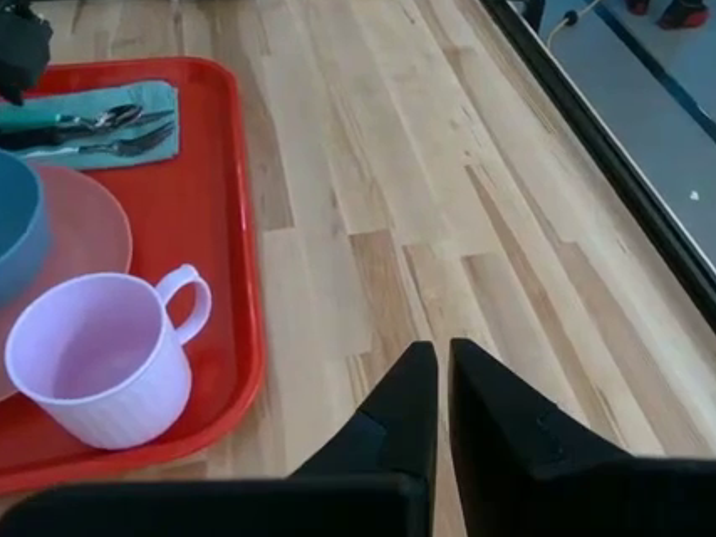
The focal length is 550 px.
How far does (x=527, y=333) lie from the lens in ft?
1.408

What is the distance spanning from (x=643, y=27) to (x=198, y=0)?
2446 mm

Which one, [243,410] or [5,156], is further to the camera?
[5,156]

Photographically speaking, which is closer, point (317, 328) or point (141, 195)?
point (317, 328)

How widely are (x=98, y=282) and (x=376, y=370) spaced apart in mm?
197

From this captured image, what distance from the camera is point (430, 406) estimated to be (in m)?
0.075

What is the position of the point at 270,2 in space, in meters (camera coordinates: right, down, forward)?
(-0.116, -0.356, 0.736)

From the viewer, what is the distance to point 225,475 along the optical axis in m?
0.358

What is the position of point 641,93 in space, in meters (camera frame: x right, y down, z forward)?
(1.147, -0.710, 2.143)

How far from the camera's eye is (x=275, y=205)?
50.8 centimetres

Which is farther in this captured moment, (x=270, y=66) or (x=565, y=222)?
(x=270, y=66)

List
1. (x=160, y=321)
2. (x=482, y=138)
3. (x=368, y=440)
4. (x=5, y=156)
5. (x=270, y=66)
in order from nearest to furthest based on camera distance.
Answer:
(x=368, y=440)
(x=160, y=321)
(x=5, y=156)
(x=482, y=138)
(x=270, y=66)

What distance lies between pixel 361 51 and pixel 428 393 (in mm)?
658

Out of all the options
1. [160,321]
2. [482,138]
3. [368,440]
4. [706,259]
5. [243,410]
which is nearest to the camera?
[368,440]

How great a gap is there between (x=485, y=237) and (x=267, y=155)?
0.230 metres

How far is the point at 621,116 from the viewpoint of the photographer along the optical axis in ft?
6.700

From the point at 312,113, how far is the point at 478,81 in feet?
0.671

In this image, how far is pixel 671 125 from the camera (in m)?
2.021

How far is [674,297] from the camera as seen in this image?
45.3 cm

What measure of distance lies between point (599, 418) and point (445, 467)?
0.343m

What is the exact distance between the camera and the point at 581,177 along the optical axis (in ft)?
1.783

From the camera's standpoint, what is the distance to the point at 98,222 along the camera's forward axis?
0.466 meters

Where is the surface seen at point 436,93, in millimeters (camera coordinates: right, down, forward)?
(91, -201, 624)
